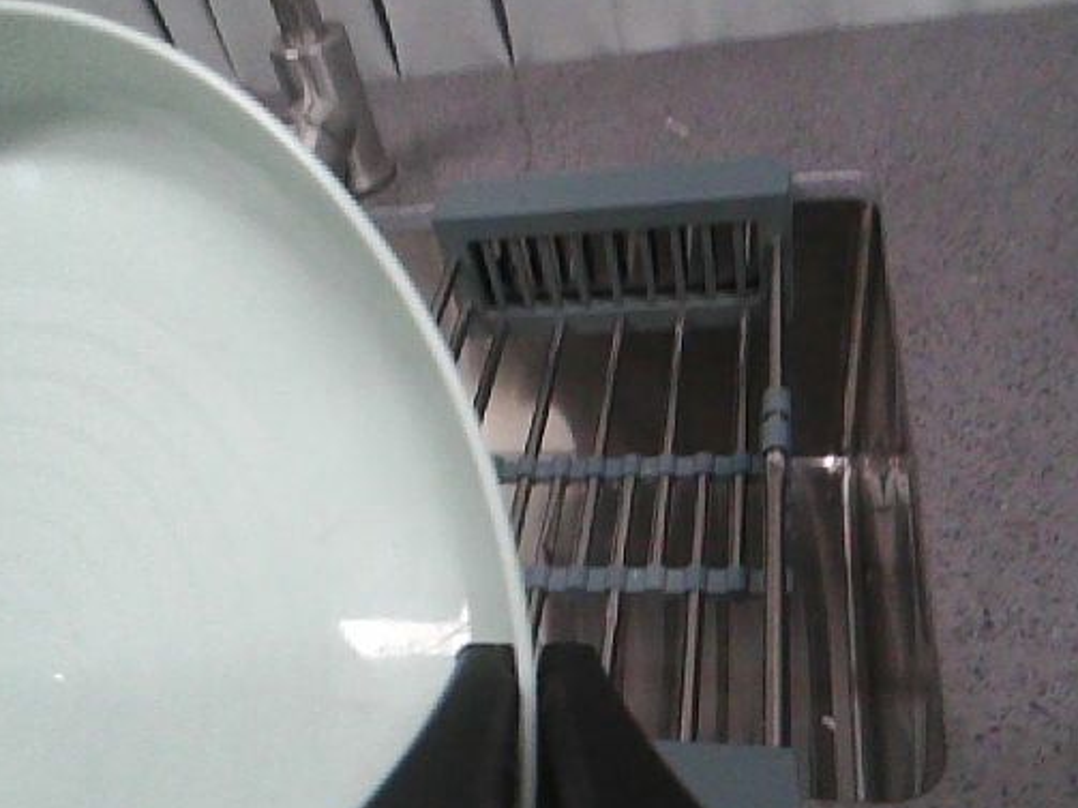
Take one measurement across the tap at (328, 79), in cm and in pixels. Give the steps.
Real size: about 4.1 cm
Endpoints: (288, 94), (357, 70)
Size in pixels = sqrt((357 - 288)^2 + (94 - 70)^2) = 73 px
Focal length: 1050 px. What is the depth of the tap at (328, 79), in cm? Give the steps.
Distance = focal length * real size / size in pixels = 1050 * 4.1 / 73 = 59.0 cm
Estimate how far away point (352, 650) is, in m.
0.148
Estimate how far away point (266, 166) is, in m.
0.151
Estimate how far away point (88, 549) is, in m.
0.161
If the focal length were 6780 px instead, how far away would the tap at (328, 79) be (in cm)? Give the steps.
Distance = focal length * real size / size in pixels = 6780 * 4.1 / 73 = 380.8 cm
